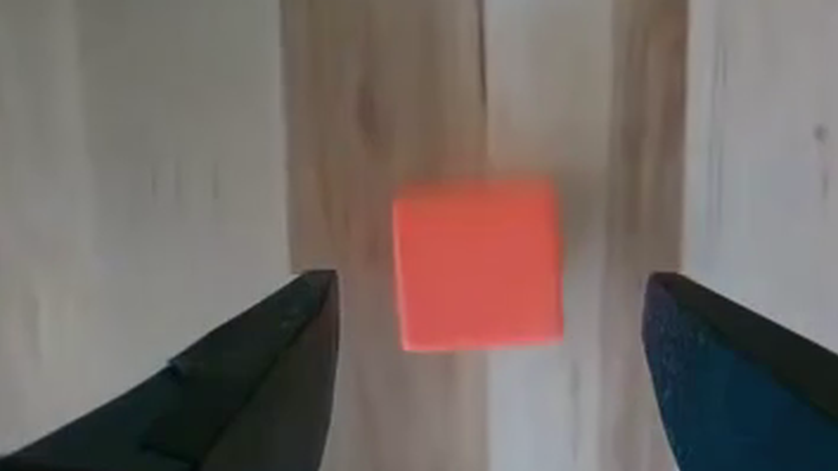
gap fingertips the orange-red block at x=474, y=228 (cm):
4
